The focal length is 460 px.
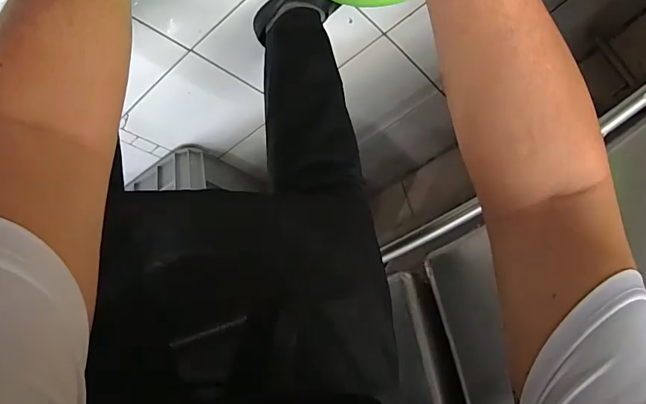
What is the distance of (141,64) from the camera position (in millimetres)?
896

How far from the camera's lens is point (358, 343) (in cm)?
49.1

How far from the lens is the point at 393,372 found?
521mm

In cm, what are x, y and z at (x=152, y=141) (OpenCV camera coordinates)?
(-42.5, -14.7, 108.4)

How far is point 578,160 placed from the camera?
0.24 metres

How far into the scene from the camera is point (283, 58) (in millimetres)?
718

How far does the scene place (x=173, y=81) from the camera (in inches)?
37.05

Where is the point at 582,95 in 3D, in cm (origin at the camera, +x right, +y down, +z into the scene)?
(16.0, -5.5, 24.0)

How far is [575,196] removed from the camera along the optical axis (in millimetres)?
241

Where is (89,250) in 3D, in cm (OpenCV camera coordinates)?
(-11.0, 2.6, 20.0)

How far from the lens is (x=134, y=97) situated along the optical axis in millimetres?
955

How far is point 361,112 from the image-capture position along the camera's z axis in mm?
1229
